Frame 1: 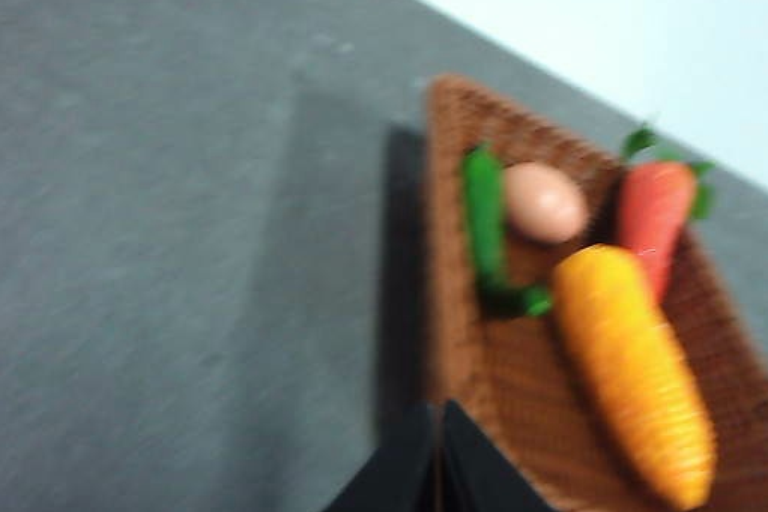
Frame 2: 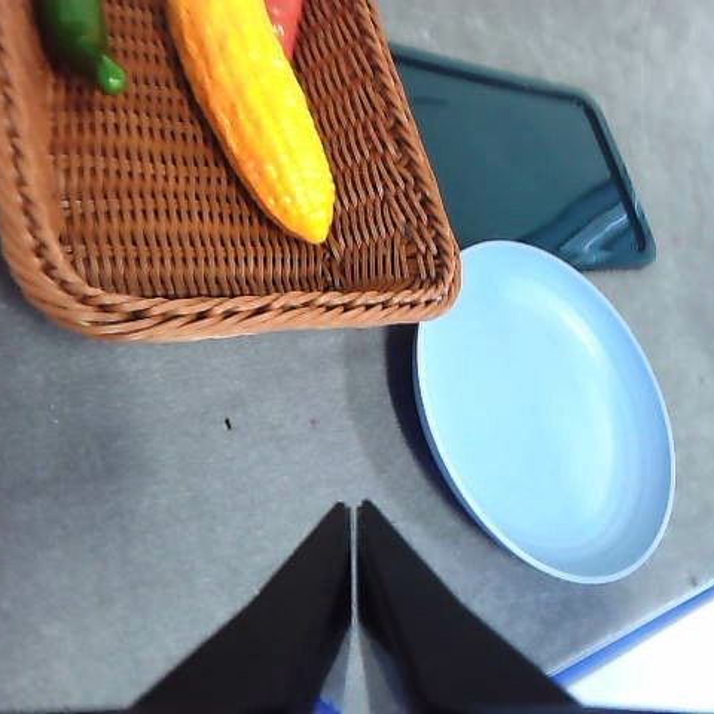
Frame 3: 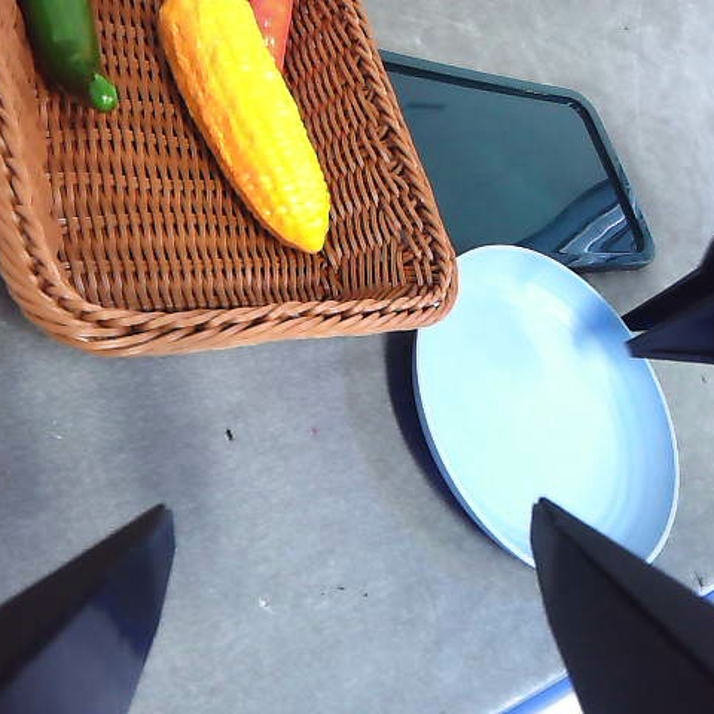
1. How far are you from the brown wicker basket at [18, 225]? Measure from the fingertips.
163 millimetres
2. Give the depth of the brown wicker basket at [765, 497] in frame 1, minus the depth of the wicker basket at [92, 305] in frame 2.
91 millimetres
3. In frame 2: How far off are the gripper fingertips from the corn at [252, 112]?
234 millimetres
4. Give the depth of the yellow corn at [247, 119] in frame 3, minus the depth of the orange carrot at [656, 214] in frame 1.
-112 millimetres
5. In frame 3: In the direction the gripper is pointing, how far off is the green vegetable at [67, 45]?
212 millimetres
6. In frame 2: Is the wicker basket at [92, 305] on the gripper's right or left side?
left
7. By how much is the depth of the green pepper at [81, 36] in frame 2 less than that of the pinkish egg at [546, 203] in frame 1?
119 millimetres
